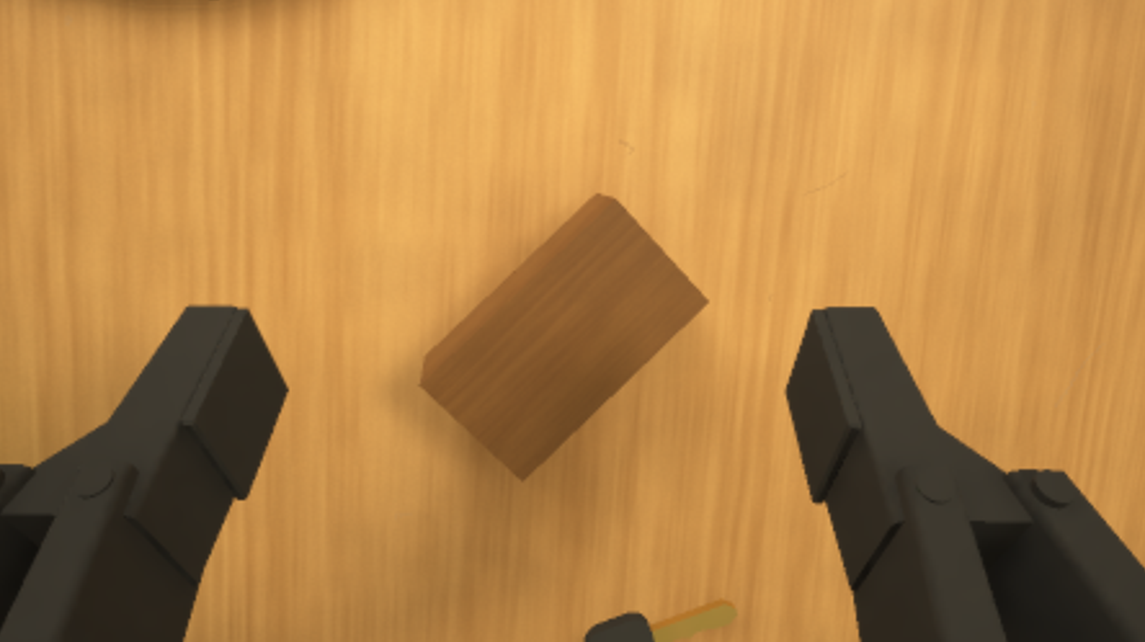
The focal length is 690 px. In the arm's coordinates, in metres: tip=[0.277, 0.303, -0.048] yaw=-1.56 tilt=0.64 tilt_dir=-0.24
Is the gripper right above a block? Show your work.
Block: at (560, 336)
Spot straight below the gripper: (514, 301)
Gap right in the image ~ 0.011 m
Gap up in the image ~ -0.009 m
Image right, in the arm's axes = (cos(yaw), sin(yaw)) = (cos(-1.56), sin(-1.56)) = (0.011, -1.000)
Image up, in the arm's axes = (-sin(yaw), cos(yaw)) = (1.000, 0.011)
Move = gap right * image right + gap up * image up = 0.011 * (0.011, -1.000) + (-0.009) * (1.000, 0.011) = (-0.009, -0.011) m
Target = tip + move = (0.277, 0.303) + (-0.009, -0.011) = (0.268, 0.292) m
Distance to move = sqrt((-0.009)**2 + (-0.011)**2) = 0.014 m
Lined up (within 0.02 m)? 0.014 < 0.02, so yes
